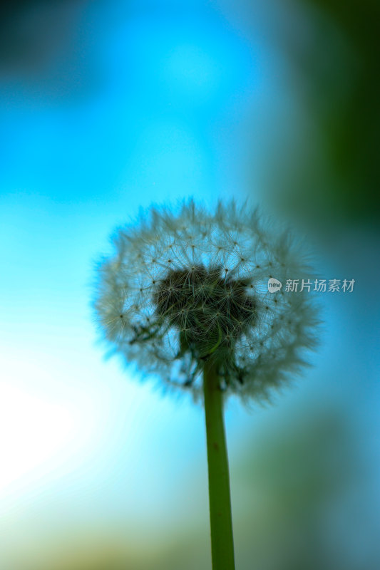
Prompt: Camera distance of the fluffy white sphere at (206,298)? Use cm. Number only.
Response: 12.4

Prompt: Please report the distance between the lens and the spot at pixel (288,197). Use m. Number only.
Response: 0.150

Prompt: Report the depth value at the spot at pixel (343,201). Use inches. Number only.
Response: 5.5

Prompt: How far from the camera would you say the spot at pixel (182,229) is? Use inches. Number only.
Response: 5.1

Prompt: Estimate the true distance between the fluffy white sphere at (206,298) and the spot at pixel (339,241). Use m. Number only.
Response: 0.040

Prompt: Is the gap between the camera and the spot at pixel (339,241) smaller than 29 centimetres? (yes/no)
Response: yes

